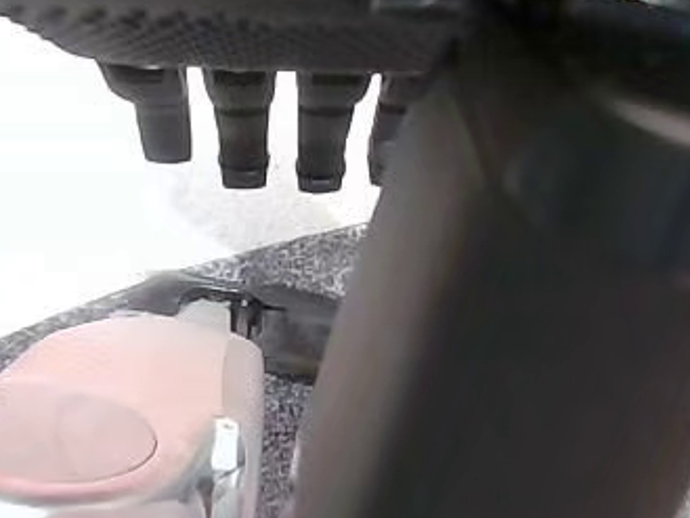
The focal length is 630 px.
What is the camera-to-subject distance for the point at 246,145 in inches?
7.58

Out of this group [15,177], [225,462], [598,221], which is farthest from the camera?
[15,177]

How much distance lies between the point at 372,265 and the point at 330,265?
448 millimetres

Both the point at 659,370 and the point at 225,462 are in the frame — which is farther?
the point at 225,462

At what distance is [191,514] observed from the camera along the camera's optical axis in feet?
0.589

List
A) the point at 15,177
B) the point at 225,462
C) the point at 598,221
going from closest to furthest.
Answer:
the point at 598,221 < the point at 225,462 < the point at 15,177

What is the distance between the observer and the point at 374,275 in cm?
7.0

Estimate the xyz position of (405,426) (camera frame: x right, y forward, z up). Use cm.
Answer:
(0.6, 6.6, -1.7)

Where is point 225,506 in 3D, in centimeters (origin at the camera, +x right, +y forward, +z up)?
(-3.8, 20.3, -7.8)

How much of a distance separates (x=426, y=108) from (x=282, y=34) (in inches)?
0.73

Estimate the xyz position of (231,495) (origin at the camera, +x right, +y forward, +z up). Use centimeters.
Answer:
(-3.7, 20.8, -7.7)

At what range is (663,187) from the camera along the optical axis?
53 millimetres

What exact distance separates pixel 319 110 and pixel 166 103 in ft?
0.165

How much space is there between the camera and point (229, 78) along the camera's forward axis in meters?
0.170

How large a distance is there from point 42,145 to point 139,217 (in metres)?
0.095

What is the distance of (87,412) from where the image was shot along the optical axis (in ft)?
0.610

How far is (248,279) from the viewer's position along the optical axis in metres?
0.504

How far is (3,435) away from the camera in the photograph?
0.161 metres

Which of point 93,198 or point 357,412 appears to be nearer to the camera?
point 357,412

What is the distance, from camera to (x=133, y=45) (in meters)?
0.075

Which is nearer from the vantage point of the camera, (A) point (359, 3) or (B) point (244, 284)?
(A) point (359, 3)

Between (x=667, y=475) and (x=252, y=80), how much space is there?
0.464 feet

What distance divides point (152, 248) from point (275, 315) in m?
0.115
